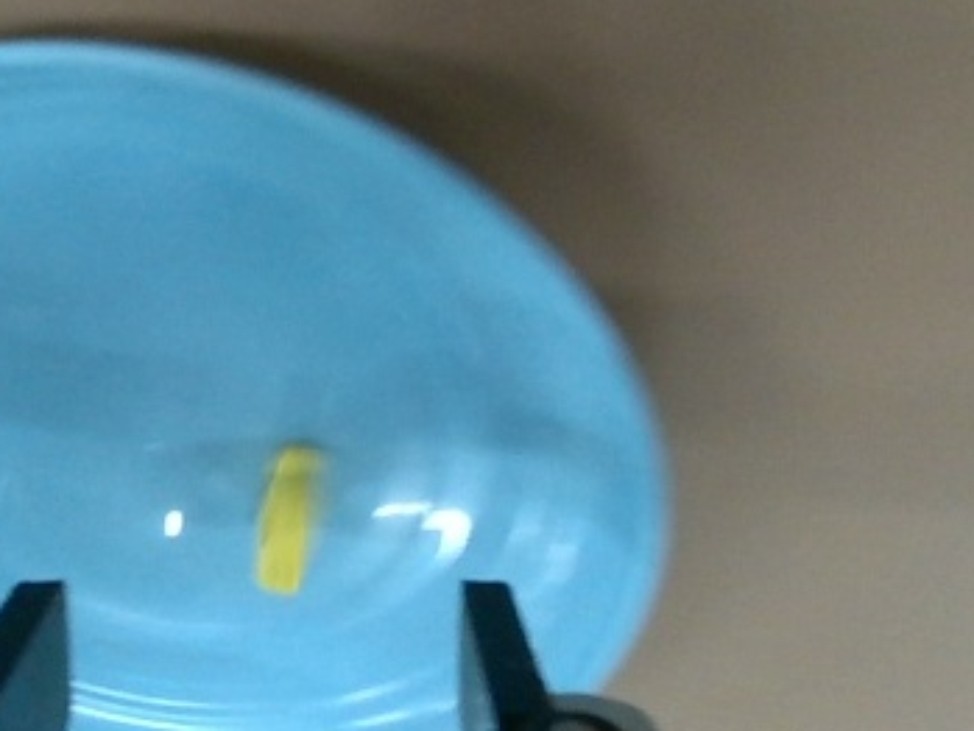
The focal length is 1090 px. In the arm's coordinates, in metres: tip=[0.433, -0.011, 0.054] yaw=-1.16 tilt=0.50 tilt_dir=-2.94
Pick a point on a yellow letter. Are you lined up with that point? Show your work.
Yellow letter: pixel (288, 520)
Where the gripper would land: (307, 386)
Gap right in the image ~ -0.004 m
Gap up in the image ~ -0.029 m
Image right, in the arm's axes = (cos(yaw), sin(yaw)) = (cos(-1.16), sin(-1.16)) = (0.399, -0.917)
Image up, in the arm's axes = (-sin(yaw), cos(yaw)) = (0.917, 0.399)
Move = gap right * image right + gap up * image up = -0.004 * (0.399, -0.917) + (-0.029) * (0.917, 0.399) = (-0.028, -0.008) m
Goal = tip + move = (0.433, -0.011) + (-0.028, -0.008) = (0.405, -0.019) m
Length of the move = sqrt((-0.028)**2 + (-0.008)**2) = 0.029 m
Lined up (within 0.02 m)? 0.029 >= 0.02, so no
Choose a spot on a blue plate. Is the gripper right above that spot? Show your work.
Blue plate: pixel (46, 299)
Where the gripper would land: (307, 386)
Gap right in the image ~ -0.050 m
Gap up in the image ~ 0.017 m
Image right, in the arm's axes = (cos(yaw), sin(yaw)) = (cos(-1.16), sin(-1.16)) = (0.399, -0.917)
Image up, in the arm's axes = (-sin(yaw), cos(yaw)) = (0.917, 0.399)
Move = gap right * image right + gap up * image up = -0.050 * (0.399, -0.917) + 0.017 * (0.917, 0.399) = (-0.004, 0.053) m
Goal = tip + move = (0.433, -0.011) + (-0.004, 0.053) = (0.429, 0.042) m
Length of the move = sqrt((-0.004)**2 + 0.053**2) = 0.053 m
Lined up (within 0.02 m)? 0.053 >= 0.02, so no
